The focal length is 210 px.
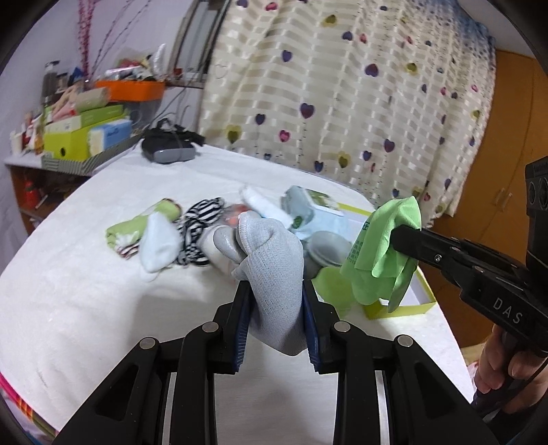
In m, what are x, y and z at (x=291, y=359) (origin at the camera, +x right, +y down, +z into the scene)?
(0.019, 0.132, 0.189)

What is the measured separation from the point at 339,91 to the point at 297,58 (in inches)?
8.02

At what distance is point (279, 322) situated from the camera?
97 mm

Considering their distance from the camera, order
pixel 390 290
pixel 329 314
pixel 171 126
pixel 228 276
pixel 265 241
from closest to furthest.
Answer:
pixel 329 314 → pixel 265 241 → pixel 390 290 → pixel 228 276 → pixel 171 126

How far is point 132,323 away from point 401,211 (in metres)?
0.253

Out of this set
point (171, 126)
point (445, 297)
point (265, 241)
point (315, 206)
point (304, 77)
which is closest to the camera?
point (265, 241)

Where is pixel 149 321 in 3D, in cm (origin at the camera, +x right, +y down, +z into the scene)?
(-12.5, 9.0, 17.1)

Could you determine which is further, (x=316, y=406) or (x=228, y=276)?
(x=228, y=276)

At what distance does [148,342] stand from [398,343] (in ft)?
0.312

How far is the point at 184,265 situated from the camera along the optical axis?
0.800 ft

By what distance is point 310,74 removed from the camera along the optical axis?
2.079 feet

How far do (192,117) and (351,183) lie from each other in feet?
2.424

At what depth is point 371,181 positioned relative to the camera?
92.9 centimetres

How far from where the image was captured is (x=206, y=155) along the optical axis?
557 millimetres

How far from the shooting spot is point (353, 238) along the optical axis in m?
0.419

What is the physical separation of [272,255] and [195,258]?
169mm

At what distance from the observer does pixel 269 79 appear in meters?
0.605

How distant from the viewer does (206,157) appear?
0.547 metres

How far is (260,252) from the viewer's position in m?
0.101

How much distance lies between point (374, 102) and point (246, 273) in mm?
880

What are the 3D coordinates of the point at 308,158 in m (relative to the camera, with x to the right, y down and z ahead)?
(0.142, -0.301, 0.818)

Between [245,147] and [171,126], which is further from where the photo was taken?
[245,147]
